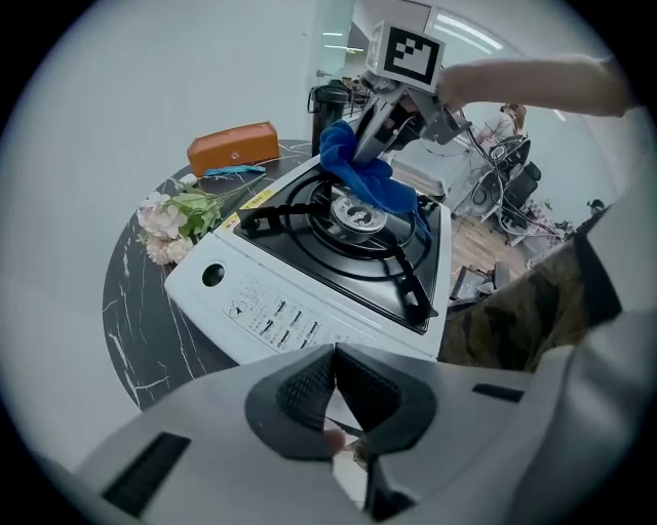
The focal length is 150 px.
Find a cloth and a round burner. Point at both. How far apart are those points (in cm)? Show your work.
Cloth: at (364, 177), depth ≈ 19.4 cm
Round burner: at (354, 214), depth ≈ 18.9 cm
Offset in the image plane ≈ 5.9 cm
Depth offset = 19.4 − 18.9 = 0.5 cm
Total distance = √(offset in the image plane² + depth offset²) = √(5.9² + 0.5²) = 5.9 cm
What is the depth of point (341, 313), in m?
0.120
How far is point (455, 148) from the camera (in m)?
1.407
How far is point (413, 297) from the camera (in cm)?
13.5
